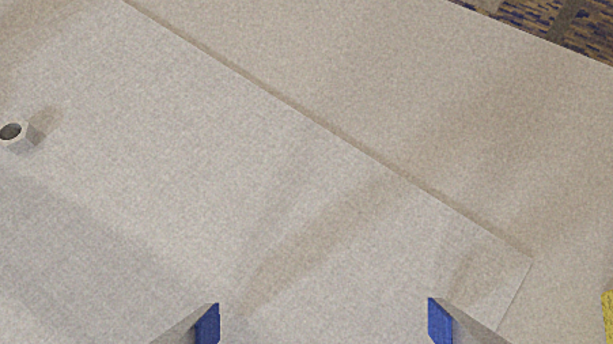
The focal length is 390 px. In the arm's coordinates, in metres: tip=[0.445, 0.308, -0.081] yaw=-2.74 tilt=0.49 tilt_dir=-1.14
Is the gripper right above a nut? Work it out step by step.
Nut: pixel (11, 131)
Going straight down, the gripper lands at: (324, 321)
Gap right in the picture: about -0.161 m
Gap up in the picture: about 0.099 m
Picture right, in the arm's axes = (cos(yaw), sin(yaw)) = (cos(-2.74), sin(-2.74)) = (-0.920, -0.391)
Picture up, in the arm's axes = (-sin(yaw), cos(yaw)) = (0.391, -0.920)
Move = gap right * picture right + gap up * picture up = -0.161 * (-0.920, -0.391) + 0.099 * (0.391, -0.920) = (0.187, -0.028) m
Target = tip + move = (0.445, 0.308) + (0.187, -0.028) = (0.632, 0.280) m
Length of the move = sqrt(0.187^2 + (-0.028)^2) = 0.189 m
Lined up (within 0.02 m)? 0.189 >= 0.02, so no
